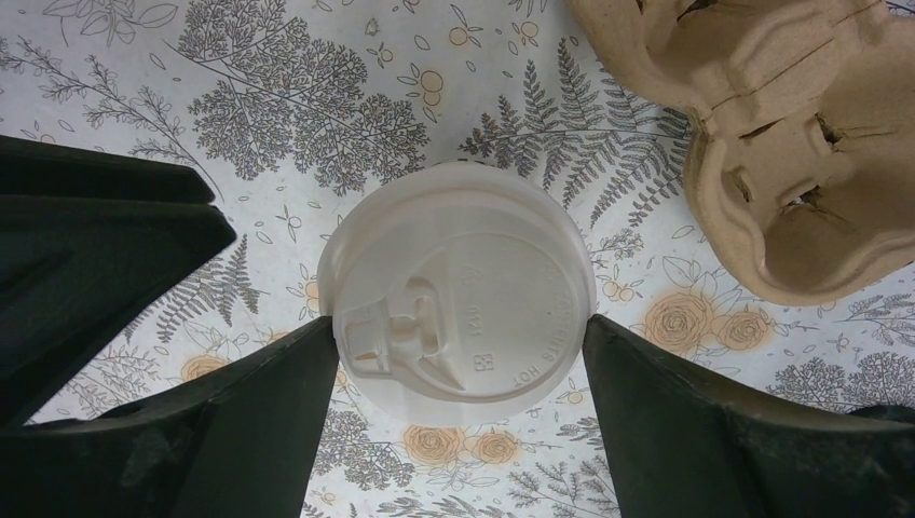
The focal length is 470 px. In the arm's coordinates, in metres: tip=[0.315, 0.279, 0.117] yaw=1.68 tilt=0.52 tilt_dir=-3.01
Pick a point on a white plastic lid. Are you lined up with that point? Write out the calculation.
White plastic lid: at (455, 274)
Spot straight below the gripper: (459, 321)
Gap right in the image ≈ -0.001 m
Gap up in the image ≈ 0.019 m
Image right, in the arm's axes = (cos(yaw), sin(yaw)) = (cos(1.68), sin(1.68)) = (-0.109, 0.994)
Image up, in the arm's axes = (-sin(yaw), cos(yaw)) = (-0.994, -0.109)
Move = gap right × image right + gap up × image up = -0.001 × (-0.109, 0.994) + 0.019 × (-0.994, -0.109) = (-0.019, -0.003) m
Target = tip + move = (0.315, 0.279) + (-0.019, -0.003) = (0.296, 0.276) m
Distance to move = √((-0.019)² + (-0.003)²) = 0.019 m
Lined up (within 0.02 m)? 0.019 < 0.02, so yes
